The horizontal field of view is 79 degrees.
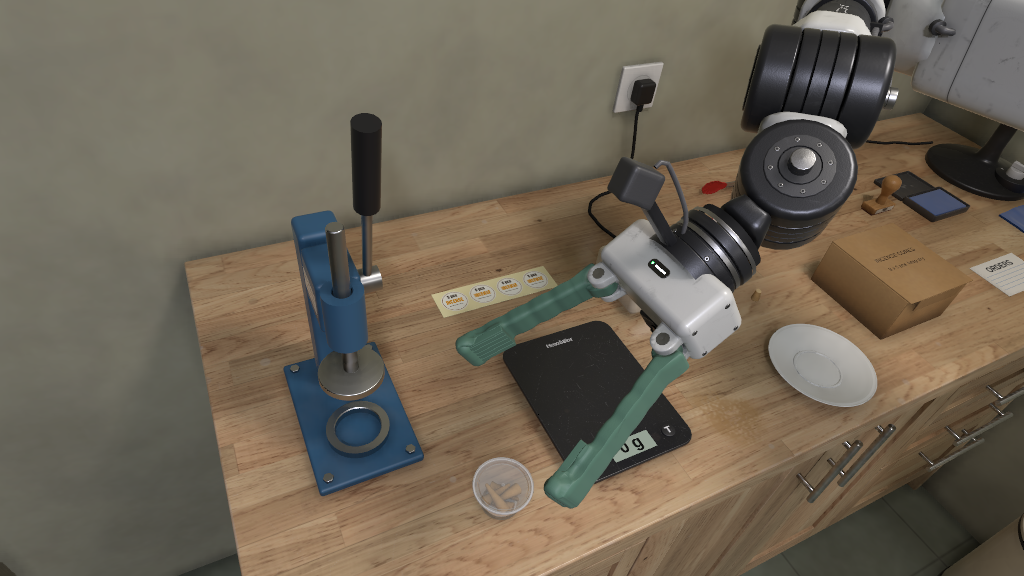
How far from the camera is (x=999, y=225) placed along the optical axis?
4.020ft

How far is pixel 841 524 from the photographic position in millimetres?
1728

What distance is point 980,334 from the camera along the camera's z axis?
98.6cm

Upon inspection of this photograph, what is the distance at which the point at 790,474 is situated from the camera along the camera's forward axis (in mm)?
1008

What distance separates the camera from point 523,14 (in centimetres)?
90.9

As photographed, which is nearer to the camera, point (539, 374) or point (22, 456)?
point (539, 374)

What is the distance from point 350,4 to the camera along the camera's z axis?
0.792 meters

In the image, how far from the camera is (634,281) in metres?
0.430

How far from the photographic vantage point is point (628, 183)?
37.4cm

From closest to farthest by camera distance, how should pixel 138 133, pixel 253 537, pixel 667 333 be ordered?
1. pixel 667 333
2. pixel 253 537
3. pixel 138 133

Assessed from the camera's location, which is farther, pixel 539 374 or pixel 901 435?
pixel 901 435

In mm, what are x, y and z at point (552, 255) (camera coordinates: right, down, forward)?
(66, -53, 1020)

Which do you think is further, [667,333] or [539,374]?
[539,374]

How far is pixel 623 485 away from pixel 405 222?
55.6 cm

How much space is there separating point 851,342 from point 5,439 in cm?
131.3

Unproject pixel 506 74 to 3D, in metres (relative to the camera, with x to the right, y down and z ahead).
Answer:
(-0.008, -0.329, 0.963)

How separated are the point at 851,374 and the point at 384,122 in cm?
76.2

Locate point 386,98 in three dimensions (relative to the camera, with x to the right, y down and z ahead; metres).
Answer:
(-0.181, -0.273, 0.900)

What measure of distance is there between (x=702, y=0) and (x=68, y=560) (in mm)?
1596

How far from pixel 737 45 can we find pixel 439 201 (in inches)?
24.28

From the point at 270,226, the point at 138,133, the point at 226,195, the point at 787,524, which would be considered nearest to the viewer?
the point at 138,133

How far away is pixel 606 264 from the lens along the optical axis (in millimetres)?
455

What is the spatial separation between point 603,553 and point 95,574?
1.208 metres
